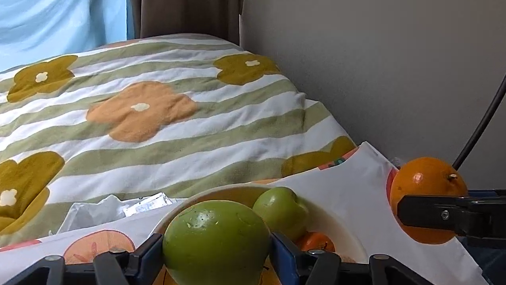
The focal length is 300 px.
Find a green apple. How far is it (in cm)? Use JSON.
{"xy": [217, 243], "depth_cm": 12.1}
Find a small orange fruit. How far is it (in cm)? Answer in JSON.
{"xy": [426, 175], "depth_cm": 15.2}
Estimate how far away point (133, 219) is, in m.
0.30
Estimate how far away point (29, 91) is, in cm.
83.2
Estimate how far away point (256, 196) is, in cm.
29.1
